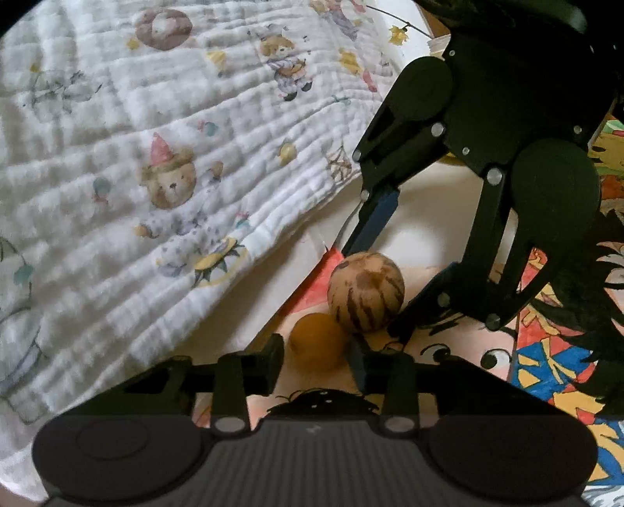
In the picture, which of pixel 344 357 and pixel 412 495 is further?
pixel 344 357

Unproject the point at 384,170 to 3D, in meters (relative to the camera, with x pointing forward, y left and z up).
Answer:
(0.152, -0.039, 0.056)

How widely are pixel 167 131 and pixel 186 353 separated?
4.18 inches

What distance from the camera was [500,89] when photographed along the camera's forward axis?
0.089 metres

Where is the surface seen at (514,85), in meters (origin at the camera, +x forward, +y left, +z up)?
(0.082, -0.086, 0.079)

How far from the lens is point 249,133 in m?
0.149

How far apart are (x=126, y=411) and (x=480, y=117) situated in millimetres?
167

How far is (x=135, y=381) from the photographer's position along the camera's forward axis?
2.93 inches

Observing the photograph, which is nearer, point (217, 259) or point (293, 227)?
point (217, 259)

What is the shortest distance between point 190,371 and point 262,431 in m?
0.050

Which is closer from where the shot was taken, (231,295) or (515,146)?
(515,146)

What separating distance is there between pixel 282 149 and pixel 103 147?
10.8 cm

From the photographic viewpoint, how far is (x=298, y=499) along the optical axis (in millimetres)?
35

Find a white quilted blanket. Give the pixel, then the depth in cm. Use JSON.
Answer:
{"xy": [148, 164], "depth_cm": 10.4}

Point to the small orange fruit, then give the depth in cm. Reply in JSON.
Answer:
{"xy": [318, 345], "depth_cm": 16.0}

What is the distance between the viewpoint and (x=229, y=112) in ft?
0.451

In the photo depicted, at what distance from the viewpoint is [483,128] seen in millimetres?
101

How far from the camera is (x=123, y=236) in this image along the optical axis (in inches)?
3.63

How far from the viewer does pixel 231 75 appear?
136 millimetres
